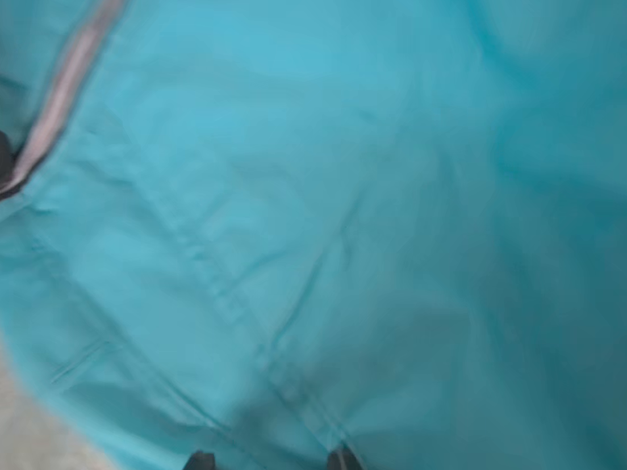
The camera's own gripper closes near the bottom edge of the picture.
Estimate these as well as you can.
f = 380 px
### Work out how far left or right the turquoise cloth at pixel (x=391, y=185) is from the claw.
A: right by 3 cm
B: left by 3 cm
A: right by 3 cm

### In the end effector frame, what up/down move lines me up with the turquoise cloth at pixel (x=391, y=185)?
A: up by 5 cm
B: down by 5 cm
A: up by 5 cm

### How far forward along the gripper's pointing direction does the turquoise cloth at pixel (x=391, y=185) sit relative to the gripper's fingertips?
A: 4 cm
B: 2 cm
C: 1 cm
A: 4 cm

